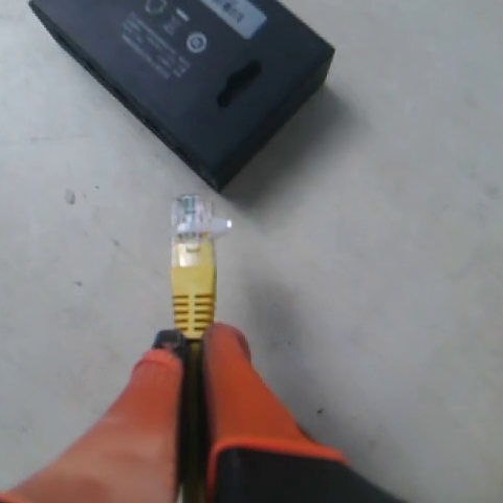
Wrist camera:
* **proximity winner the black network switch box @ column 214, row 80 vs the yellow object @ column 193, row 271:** the yellow object
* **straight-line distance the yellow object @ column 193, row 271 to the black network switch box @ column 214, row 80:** 0.06 m
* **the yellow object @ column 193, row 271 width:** 0.01 m
